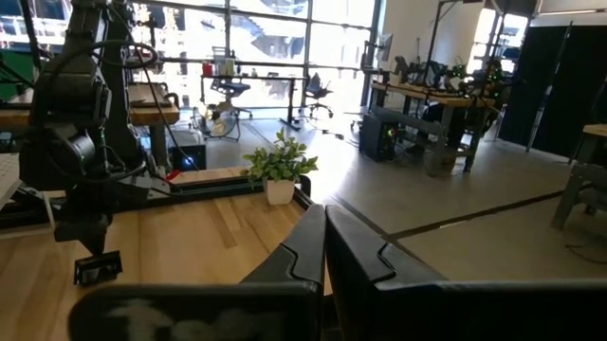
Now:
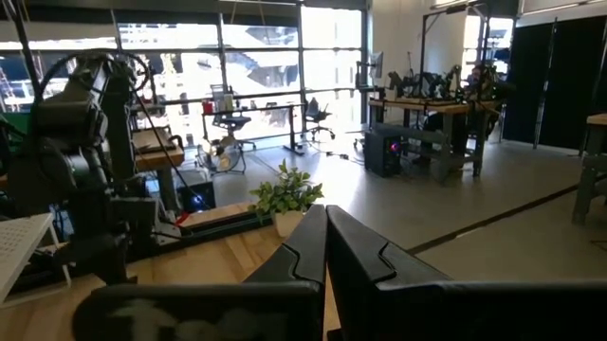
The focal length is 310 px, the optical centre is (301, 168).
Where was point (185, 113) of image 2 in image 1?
[183, 73]
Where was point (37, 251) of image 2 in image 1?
[20, 189]
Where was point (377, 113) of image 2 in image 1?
[379, 96]
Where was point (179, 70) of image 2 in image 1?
[181, 27]
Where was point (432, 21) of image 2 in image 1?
[448, 9]
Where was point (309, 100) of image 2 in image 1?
[312, 75]
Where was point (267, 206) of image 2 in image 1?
[260, 173]
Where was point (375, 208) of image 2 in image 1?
[364, 190]
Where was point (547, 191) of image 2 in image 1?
[532, 194]
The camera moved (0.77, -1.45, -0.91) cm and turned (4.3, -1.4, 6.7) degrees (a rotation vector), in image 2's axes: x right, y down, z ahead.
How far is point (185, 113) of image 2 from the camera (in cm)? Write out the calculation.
Match in image 1: (183, 73)
Lens distortion: small
Without the rotation = (183, 73) rotated by (-4.3, 1.4, -6.7) degrees = (185, 112)
Shift in y = 112 - 113 = -1 px, too small to triangulate
Estimated depth ~ 423.6 cm
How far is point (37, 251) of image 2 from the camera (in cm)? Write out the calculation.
Match in image 1: (20, 189)
Lens distortion: small
Without the rotation = (20, 189) rotated by (-4.3, 1.4, -6.7) degrees = (36, 244)
Shift in y = 244 - 251 = -7 px, too small to triangulate
Estimated depth ~ 58.8 cm
